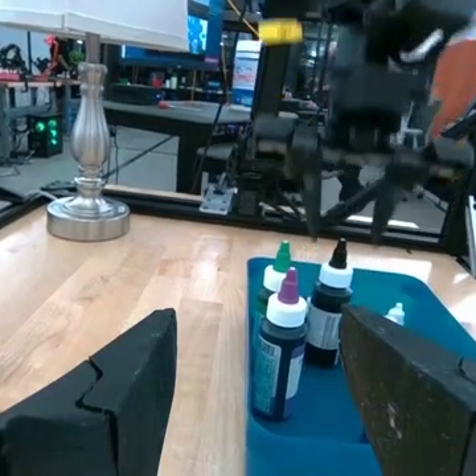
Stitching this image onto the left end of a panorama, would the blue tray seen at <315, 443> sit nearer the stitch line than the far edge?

Yes.

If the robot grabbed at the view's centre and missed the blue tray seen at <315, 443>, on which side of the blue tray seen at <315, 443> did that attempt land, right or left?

Left.

